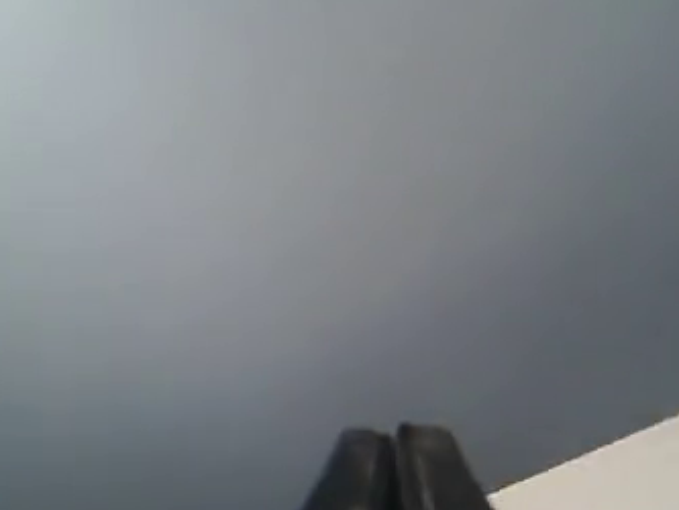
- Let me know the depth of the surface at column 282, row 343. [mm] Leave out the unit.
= 990
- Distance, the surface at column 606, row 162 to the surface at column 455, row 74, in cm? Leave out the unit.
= 15.1
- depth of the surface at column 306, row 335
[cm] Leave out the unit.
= 98.0
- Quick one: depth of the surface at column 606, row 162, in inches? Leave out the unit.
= 33.7
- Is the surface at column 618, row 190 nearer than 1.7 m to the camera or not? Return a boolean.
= true
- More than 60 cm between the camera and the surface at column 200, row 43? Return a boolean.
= true
